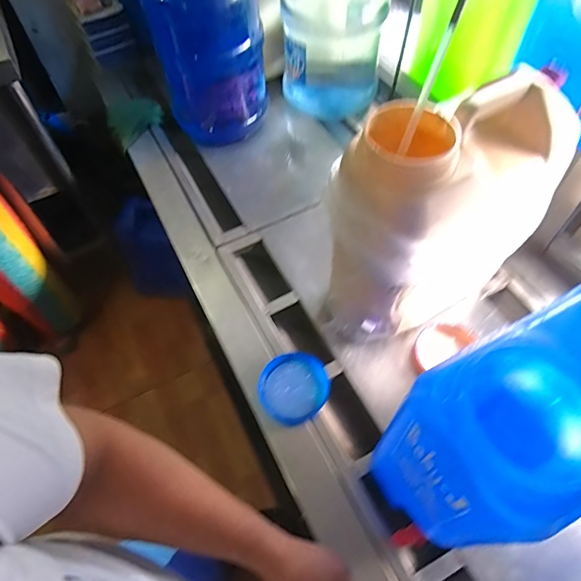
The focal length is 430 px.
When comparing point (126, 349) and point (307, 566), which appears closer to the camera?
point (307, 566)

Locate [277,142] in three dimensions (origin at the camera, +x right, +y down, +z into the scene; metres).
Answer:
(-0.038, -0.442, 1.274)

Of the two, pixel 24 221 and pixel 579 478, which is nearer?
pixel 579 478

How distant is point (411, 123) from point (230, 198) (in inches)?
26.58

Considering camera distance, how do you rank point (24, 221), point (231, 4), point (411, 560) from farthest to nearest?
point (24, 221), point (231, 4), point (411, 560)

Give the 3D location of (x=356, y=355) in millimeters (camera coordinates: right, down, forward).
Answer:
(130, 128, 841)

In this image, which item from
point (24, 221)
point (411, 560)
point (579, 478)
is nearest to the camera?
point (579, 478)

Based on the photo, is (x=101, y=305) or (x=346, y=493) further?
(x=101, y=305)

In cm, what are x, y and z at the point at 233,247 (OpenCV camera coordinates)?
(-13.4, -10.2, 100.8)

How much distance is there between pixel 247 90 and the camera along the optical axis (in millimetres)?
1110

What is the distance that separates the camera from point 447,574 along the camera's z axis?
0.646 m

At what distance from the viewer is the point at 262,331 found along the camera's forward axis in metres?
0.886

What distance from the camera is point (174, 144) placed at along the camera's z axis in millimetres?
1224

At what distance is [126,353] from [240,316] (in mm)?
872

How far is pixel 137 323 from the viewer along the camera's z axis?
1616 mm

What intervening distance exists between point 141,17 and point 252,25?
2.053ft

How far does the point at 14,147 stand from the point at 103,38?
523 mm

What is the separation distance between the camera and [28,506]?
270 millimetres

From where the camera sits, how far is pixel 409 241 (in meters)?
0.569

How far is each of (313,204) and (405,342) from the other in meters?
0.403

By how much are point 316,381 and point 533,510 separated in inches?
19.02

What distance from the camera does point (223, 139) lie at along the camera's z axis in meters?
1.206

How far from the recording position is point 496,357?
36.7 cm
